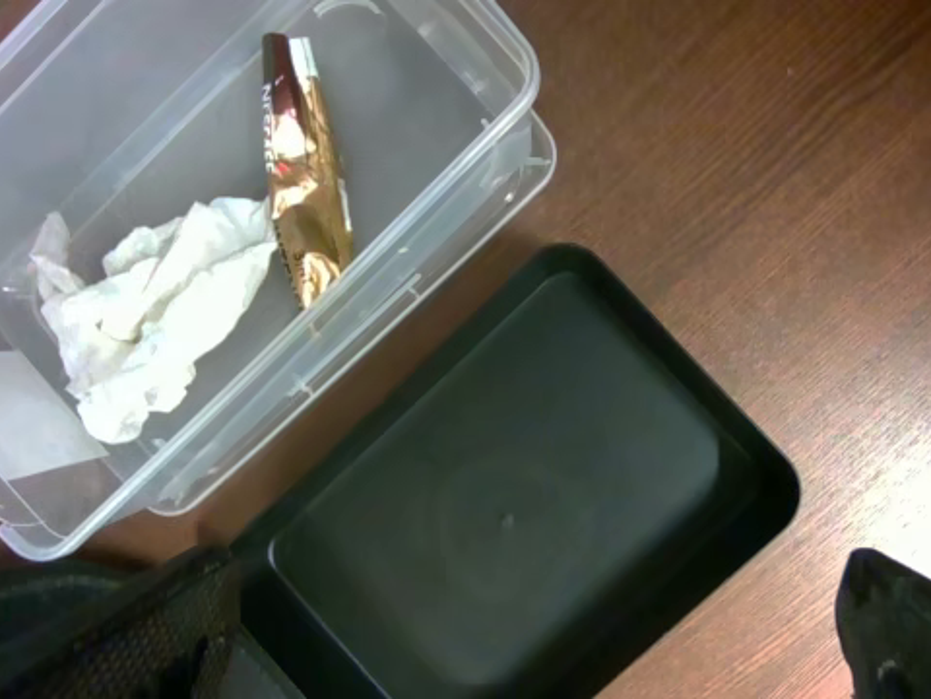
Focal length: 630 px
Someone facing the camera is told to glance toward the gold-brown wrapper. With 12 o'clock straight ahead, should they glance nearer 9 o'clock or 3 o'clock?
3 o'clock.
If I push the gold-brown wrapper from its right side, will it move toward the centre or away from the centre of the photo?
Away from the centre.
